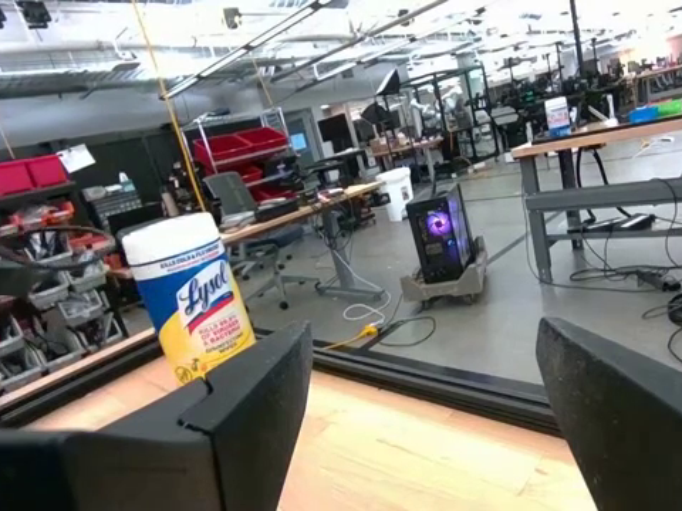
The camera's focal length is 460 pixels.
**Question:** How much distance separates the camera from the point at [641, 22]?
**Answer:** Looks like 3.90 meters.

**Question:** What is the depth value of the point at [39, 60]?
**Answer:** I'd estimate 4.18 meters.

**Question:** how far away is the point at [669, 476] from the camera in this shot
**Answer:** 0.06 meters.

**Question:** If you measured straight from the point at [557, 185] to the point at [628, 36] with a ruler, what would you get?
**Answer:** About 2.47 meters, straight-line.

